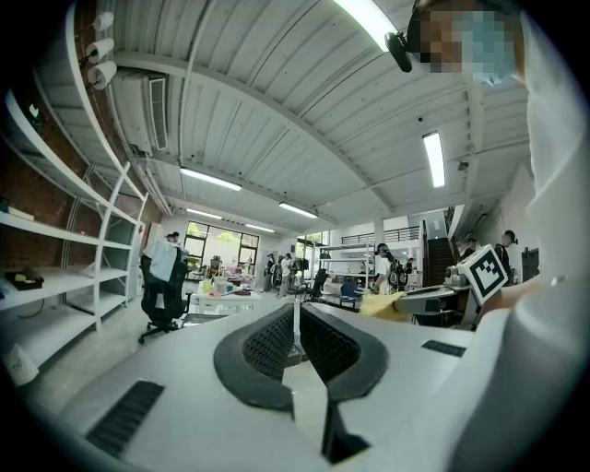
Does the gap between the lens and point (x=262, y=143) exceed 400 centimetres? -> no
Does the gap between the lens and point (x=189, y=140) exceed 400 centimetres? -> no
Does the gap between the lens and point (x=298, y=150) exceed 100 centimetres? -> yes
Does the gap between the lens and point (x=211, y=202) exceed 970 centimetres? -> no
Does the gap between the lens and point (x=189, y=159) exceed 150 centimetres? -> yes
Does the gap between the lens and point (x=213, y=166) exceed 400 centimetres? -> no
